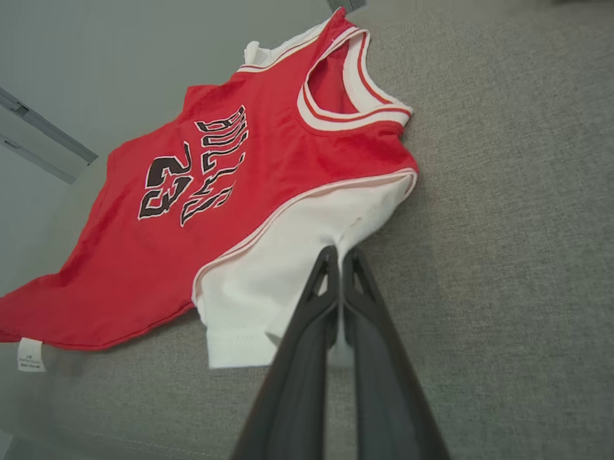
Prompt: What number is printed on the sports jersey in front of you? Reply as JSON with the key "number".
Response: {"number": "23"}

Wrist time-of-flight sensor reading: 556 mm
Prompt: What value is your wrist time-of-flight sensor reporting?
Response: My wrist time-of-flight sensor reads 556 mm.

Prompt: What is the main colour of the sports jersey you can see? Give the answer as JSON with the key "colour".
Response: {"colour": "red"}

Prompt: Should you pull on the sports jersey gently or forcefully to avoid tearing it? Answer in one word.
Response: Gently

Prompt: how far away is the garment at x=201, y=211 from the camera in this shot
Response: It's about 28.3 centimetres away.

